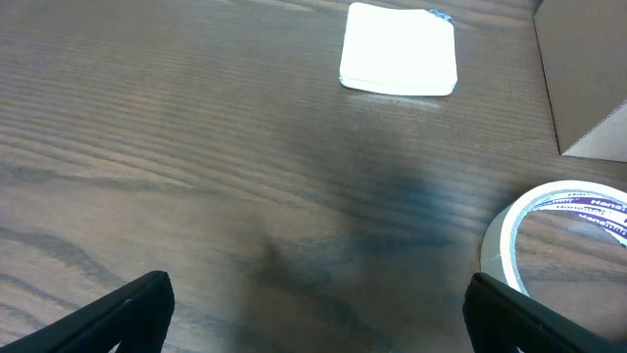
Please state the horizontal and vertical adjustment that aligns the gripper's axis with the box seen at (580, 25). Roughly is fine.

16cm right; 7cm up

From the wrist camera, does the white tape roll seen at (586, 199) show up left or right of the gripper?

right

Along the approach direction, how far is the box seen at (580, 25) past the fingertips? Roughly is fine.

14cm

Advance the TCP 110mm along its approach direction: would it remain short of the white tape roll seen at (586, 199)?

no

